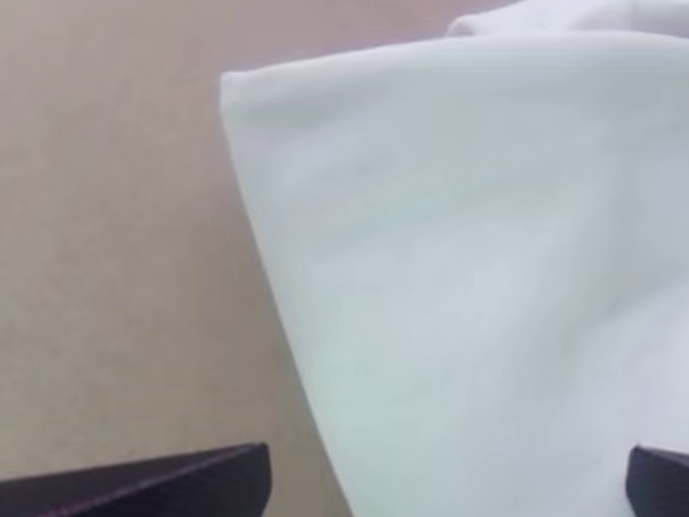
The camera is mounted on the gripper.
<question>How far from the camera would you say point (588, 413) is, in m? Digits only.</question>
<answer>0.106</answer>
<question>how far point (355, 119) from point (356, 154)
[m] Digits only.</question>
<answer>0.007</answer>
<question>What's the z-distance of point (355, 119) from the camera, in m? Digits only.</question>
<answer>0.113</answer>
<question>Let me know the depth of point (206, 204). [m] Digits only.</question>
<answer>0.160</answer>
